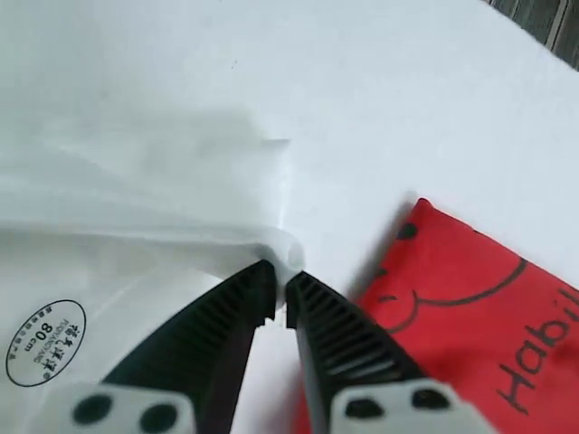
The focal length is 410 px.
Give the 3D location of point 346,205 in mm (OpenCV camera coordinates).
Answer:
(22, -5, 188)

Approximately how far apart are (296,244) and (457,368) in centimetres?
8.5

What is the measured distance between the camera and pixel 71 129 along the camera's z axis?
0.530 ft

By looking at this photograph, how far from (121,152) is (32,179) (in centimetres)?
3.3

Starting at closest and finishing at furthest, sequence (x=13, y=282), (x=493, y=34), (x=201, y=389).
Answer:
1. (x=201, y=389)
2. (x=13, y=282)
3. (x=493, y=34)

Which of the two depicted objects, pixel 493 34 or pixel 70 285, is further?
pixel 493 34

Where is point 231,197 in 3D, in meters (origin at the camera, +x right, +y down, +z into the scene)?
(-0.029, -0.008, 0.174)

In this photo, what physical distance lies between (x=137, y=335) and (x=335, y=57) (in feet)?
0.49

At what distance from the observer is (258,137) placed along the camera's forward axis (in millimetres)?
181

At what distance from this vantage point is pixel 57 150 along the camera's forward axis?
159 mm

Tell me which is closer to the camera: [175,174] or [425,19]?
[175,174]

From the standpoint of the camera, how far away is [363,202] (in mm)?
191

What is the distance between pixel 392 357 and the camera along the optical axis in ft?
0.30

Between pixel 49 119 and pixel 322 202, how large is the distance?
0.12 m

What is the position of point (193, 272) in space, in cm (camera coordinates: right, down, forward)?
(-4.3, 2.2, 16.4)

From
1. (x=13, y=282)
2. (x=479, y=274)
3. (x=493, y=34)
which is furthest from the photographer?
(x=493, y=34)

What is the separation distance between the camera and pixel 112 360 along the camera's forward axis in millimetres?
157

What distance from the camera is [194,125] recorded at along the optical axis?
0.571ft

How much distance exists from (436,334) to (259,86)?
0.13 metres

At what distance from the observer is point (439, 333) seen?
6.88 inches

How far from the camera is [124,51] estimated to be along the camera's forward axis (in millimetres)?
170

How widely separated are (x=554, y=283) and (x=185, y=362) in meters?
0.17
